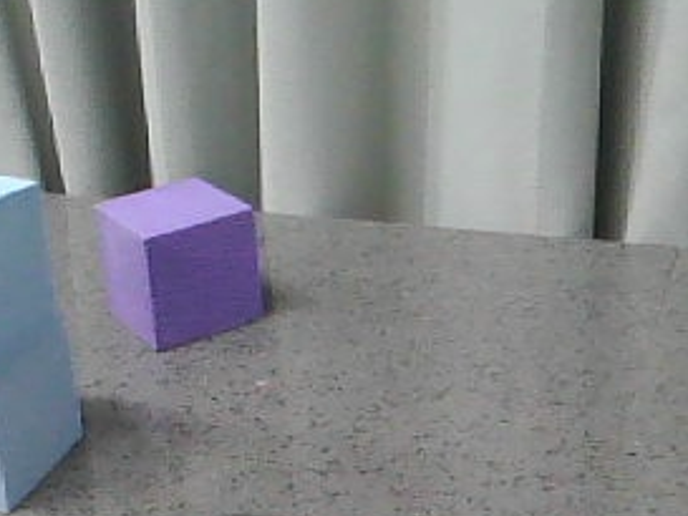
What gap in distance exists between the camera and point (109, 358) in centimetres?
58.3

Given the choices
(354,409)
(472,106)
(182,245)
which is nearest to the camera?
(354,409)

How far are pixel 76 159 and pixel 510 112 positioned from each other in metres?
0.29

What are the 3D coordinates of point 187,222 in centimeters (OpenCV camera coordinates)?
(-7.3, -1.7, 58.1)

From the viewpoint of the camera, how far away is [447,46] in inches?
27.48

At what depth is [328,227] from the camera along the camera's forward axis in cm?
72.4

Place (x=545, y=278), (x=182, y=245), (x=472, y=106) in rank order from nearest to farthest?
(x=182, y=245) < (x=545, y=278) < (x=472, y=106)

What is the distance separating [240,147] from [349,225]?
4.14 inches

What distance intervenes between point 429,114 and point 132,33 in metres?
0.20

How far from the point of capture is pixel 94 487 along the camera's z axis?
0.48m

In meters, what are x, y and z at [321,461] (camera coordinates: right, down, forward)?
(-0.009, 0.082, 0.496)

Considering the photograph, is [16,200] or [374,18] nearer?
[16,200]

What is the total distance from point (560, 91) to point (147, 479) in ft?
1.04

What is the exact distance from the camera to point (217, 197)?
23.84 inches

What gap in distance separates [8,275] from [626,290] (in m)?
0.32

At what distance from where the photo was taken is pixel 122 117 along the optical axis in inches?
31.63

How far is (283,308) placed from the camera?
2.060 ft

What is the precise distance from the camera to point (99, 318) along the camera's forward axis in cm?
62.3

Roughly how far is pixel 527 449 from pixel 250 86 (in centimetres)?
35.3

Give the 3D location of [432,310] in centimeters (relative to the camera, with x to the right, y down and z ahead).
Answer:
(4.3, 2.6, 61.9)

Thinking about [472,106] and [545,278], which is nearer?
[545,278]

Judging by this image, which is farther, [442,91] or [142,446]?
[442,91]

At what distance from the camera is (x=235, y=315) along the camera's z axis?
1.991 ft
